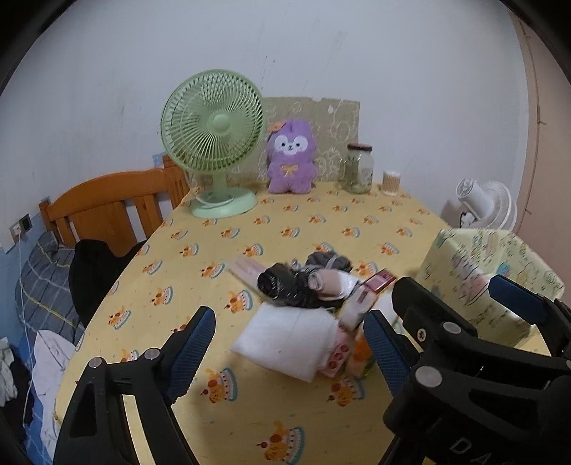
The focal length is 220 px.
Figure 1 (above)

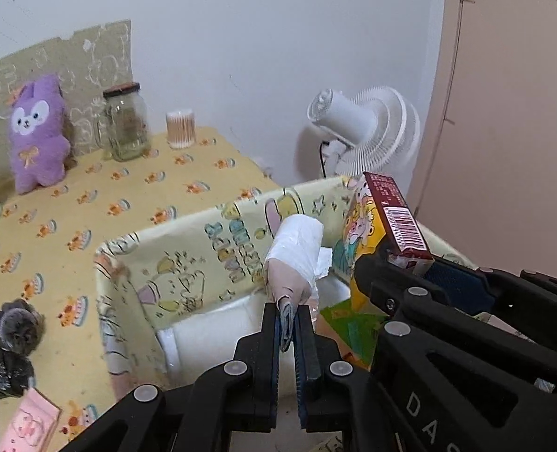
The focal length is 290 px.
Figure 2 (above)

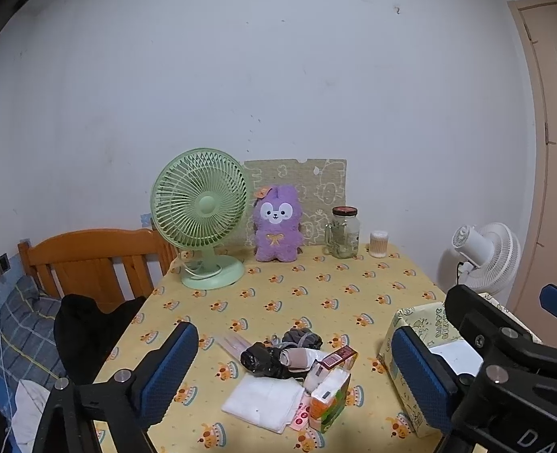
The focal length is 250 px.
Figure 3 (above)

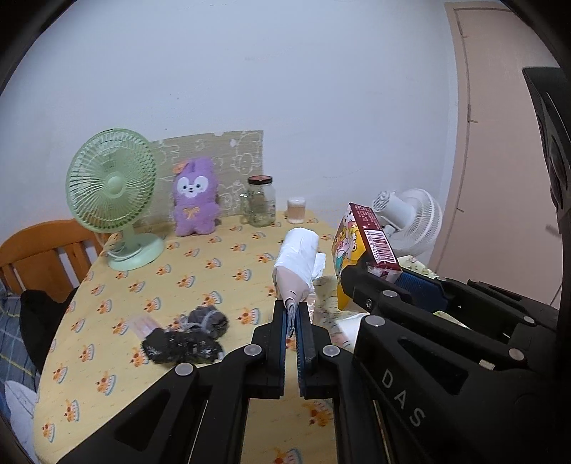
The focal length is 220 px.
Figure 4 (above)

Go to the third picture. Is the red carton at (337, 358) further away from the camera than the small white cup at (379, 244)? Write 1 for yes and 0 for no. 0
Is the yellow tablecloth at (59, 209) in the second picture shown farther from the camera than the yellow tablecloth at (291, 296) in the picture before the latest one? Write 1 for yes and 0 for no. 0
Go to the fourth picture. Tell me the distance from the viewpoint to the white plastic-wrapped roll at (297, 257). 14.5 cm
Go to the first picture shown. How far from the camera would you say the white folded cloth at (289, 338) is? 19.2 cm
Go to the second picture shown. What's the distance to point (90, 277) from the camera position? 25.1 cm
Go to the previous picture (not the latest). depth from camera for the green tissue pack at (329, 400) 19.8 cm
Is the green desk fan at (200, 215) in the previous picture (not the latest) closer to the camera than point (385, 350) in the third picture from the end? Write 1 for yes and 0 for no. 0
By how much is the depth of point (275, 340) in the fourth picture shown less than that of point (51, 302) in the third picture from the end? 13.4 cm
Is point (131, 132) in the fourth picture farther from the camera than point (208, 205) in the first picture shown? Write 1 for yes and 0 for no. 0
